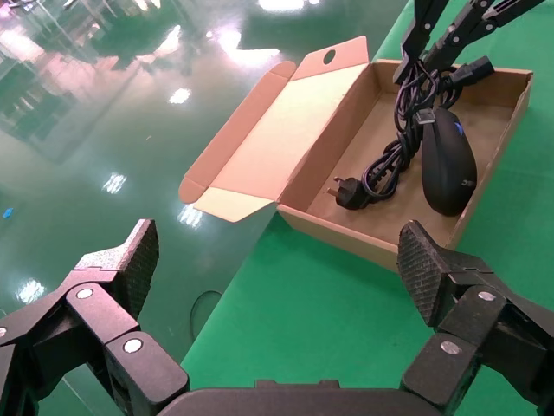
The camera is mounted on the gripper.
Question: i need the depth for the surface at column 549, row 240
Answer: approx. 34.9 cm

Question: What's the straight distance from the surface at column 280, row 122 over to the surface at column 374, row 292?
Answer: approx. 28.7 cm

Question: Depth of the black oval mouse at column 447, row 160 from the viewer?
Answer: approx. 34.6 cm

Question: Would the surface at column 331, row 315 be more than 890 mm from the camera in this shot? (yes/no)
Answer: no

